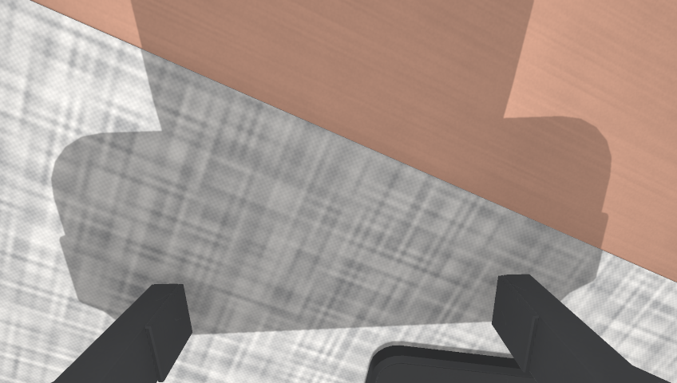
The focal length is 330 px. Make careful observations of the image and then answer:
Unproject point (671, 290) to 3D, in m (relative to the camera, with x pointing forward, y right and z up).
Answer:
(0.123, 0.124, -0.037)

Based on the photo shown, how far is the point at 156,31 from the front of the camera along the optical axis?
0.303ft

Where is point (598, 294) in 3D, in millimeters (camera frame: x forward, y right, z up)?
(123, 97, -38)

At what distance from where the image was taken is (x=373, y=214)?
0.110m

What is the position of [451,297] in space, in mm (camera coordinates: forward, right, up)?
(122, 41, -39)

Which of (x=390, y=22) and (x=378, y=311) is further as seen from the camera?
(x=378, y=311)

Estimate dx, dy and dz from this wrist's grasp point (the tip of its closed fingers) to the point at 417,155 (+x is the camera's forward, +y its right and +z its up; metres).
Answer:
(-0.008, 0.024, 0.050)

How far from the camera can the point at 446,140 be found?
4.11 inches

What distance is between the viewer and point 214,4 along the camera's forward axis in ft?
0.298

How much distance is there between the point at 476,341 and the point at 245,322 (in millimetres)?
88

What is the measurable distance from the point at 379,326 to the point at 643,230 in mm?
99

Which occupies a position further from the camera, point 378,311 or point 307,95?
point 378,311

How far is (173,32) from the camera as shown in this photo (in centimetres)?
9.3

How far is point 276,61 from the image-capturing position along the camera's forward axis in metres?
0.096

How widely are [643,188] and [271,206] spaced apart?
0.125 metres

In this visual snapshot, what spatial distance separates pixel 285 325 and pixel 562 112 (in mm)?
118

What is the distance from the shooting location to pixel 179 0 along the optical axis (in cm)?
9.0

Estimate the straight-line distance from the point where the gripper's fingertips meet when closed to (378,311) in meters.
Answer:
0.017

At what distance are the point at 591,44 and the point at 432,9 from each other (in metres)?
0.049

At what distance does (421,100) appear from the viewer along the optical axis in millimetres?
100

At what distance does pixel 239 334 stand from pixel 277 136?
3.01 inches

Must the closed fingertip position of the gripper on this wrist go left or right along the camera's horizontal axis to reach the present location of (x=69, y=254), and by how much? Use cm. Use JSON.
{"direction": "left", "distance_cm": 9.2}

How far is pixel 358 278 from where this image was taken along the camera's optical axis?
118 millimetres
